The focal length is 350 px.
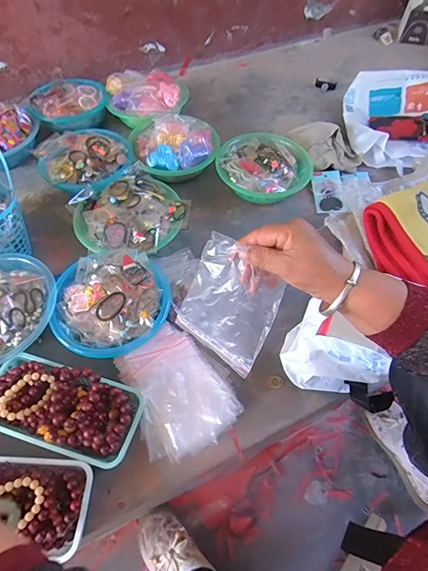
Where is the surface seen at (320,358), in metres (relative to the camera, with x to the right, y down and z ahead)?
(0.188, 0.129, 0.617)

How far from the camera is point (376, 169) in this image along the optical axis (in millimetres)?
982

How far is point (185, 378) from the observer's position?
618 mm

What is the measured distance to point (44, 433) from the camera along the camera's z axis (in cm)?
55.5

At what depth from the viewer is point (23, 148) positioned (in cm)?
94.0

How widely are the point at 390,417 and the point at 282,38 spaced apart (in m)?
1.36

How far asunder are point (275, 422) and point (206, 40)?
4.095 feet

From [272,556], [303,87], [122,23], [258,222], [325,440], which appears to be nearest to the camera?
[272,556]

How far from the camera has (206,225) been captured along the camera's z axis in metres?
0.85

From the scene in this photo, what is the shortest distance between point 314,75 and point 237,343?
3.886 ft

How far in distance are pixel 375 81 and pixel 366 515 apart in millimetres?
1149

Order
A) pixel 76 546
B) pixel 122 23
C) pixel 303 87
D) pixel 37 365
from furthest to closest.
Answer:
pixel 303 87, pixel 122 23, pixel 37 365, pixel 76 546

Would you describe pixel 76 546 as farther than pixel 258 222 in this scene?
No

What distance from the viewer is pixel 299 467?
75.5 cm

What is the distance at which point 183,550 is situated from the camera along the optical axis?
623 millimetres

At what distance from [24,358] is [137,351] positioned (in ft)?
0.68

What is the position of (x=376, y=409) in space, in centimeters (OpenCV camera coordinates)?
(30.6, 23.4, 65.8)

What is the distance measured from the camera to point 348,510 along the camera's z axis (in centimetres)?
71.8

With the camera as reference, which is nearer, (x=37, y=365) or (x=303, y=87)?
(x=37, y=365)

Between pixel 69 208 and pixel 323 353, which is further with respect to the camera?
pixel 69 208

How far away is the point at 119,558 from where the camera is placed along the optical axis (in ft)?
2.19

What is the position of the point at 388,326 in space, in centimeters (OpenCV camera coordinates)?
(17.5, 4.1, 35.1)

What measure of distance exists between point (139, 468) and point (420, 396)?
0.45m
